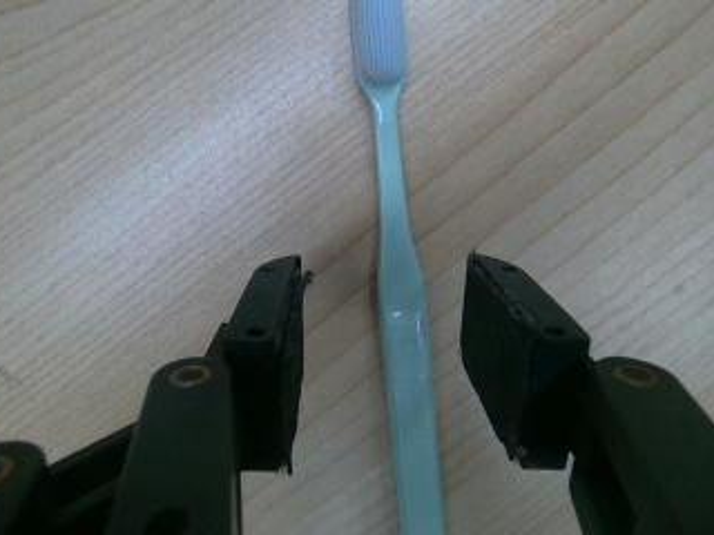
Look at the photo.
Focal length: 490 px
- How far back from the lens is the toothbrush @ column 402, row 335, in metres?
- About 0.130 metres
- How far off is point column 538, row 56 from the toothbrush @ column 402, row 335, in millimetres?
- About 79 millimetres
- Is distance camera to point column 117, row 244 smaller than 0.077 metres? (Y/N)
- N
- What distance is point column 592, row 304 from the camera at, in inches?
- About 5.3 inches
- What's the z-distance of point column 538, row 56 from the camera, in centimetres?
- About 12.3 centimetres
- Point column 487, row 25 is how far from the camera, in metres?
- About 0.120 metres
